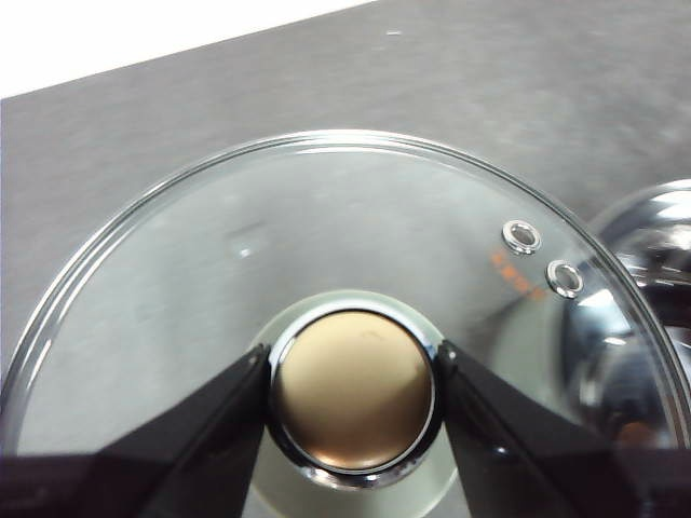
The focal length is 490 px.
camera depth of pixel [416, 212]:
44cm
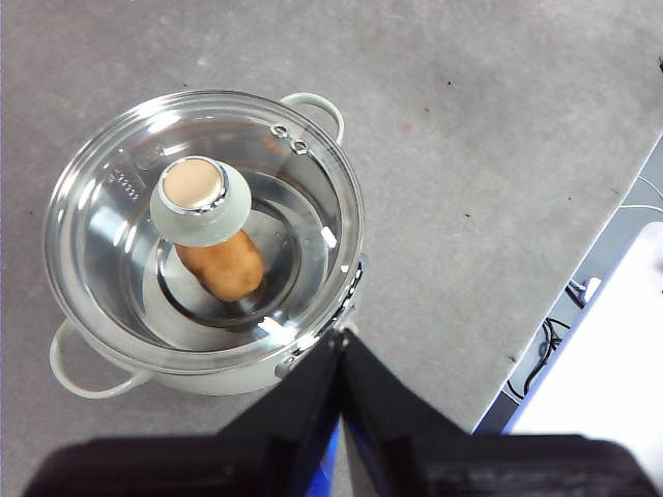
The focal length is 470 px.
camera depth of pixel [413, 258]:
52cm
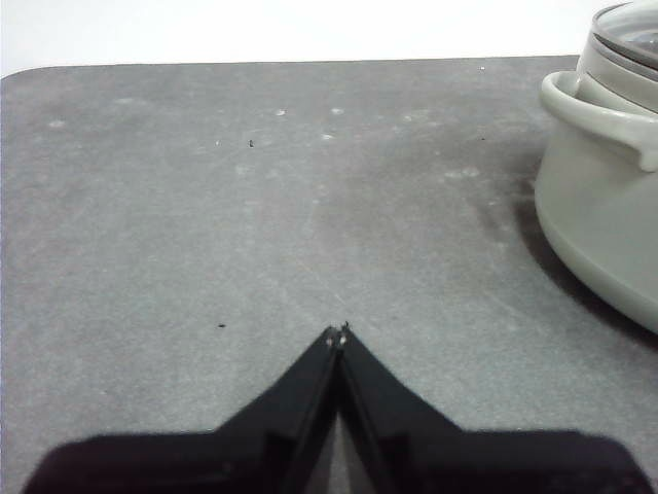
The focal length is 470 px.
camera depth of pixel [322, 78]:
62cm
